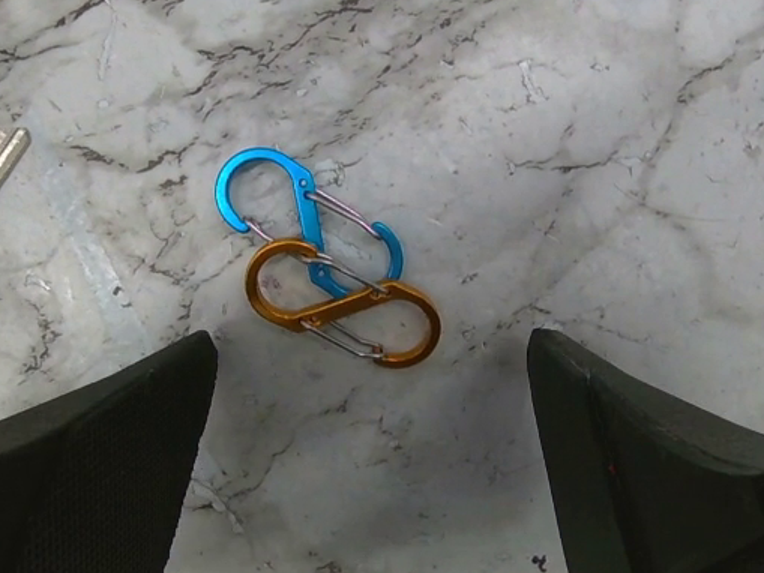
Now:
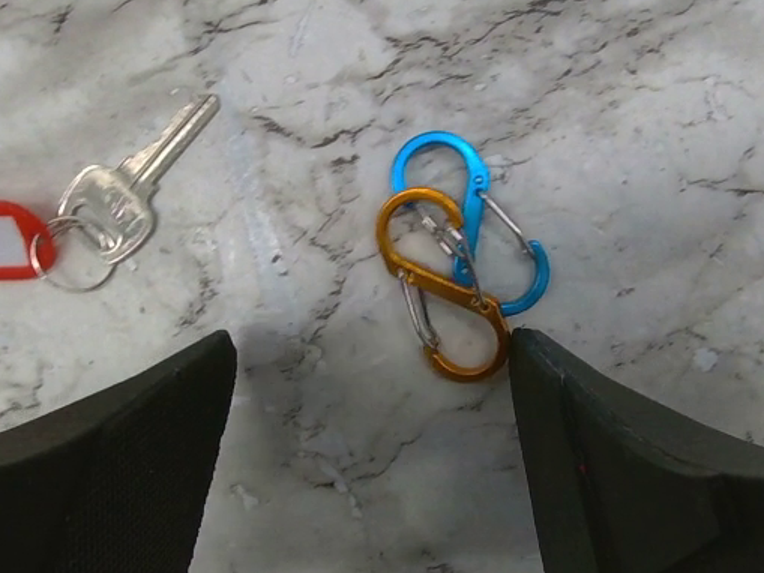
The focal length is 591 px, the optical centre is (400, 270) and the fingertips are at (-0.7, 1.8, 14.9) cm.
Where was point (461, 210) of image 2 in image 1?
[299, 218]
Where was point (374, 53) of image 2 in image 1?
[188, 67]
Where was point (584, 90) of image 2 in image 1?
[405, 85]
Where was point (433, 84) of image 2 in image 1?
[253, 94]
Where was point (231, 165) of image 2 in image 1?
[54, 200]
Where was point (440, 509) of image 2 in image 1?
[320, 510]
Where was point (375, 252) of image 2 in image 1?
[219, 270]
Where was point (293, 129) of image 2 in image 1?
[114, 156]
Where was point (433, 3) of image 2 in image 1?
[242, 11]
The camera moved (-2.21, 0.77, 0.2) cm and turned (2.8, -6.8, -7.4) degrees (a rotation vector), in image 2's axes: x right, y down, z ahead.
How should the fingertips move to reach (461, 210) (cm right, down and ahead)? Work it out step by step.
Match in image 1: (299, 218)
Lens distortion: small
Without the rotation = (299, 218) rotated by (-2.8, 6.8, 7.4) degrees = (376, 240)
Disparity in x = 376 - 461 = -85 px
Pixels from centre = 376 - 400 = -24 px
Depth = (focal length * move right - pixels from centre * move ahead) / disparity = (591 * (-2.21) - (-24) * 0.2) / (-85) = (-1306.11 - (-4.8)) / (-85) = -1301.31 / (-85) = 15.3 cm
Right of the camera = (x - centre x) * depth / focal length = (461 - 400) * 15.3 / 591 = 1.6 cm
Down from the camera = (y - centre y) * depth / focal length = (210 - 270) * 15.3 / 591 = -1.6 cm
Offset = (right, down, depth) - fingertips = (1.6, -1.6, 15.3) - (-0.7, 1.8, 14.9) = (2.3, -3.4, 0.4) cm
Is that point where the fingertips would close? no
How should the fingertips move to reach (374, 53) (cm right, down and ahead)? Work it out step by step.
Match in image 1: (188, 67)
Lens distortion: small
Without the rotation = (188, 67) rotated by (-2.8, 6.8, 7.4) degrees = (291, 85)
Disparity in x = 291 - 374 = -83 px
Pixels from centre = 291 - 400 = -109 px
Depth = (focal length * move right - pixels from centre * move ahead) / disparity = (591 * (-2.21) - (-109) * 0.2) / (-83) = (-1306.11 - (-21.8)) / (-83) = -1284.31 / (-83) = 15.5 cm
Right of the camera = (x - centre x) * depth / focal length = (374 - 400) * 15.5 / 591 = -0.7 cm
Down from the camera = (y - centre y) * depth / focal length = (53 - 270) * 15.5 / 591 = -5.7 cm
Offset = (right, down, depth) - fingertips = (-0.7, -5.7, 15.5) - (-0.7, 1.8, 14.9) = (0.0, -7.5, 0.6) cm
Is that point where the fingertips would close? no
